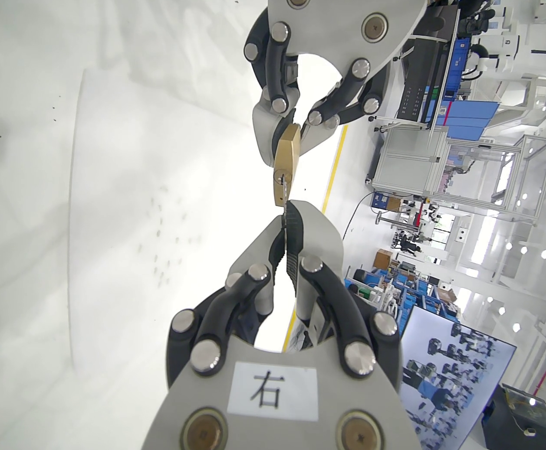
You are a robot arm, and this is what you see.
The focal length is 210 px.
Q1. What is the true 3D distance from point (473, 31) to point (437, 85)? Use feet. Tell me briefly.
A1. roughly 5.5 ft

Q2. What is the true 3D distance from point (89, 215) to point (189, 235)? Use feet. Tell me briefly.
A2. roughly 0.3 ft

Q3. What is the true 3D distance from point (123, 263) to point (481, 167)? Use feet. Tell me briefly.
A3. roughly 12.6 ft

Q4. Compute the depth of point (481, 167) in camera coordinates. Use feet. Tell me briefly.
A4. The depth is 8.2 ft.

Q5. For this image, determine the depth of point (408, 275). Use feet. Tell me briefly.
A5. About 19.9 ft from the camera.

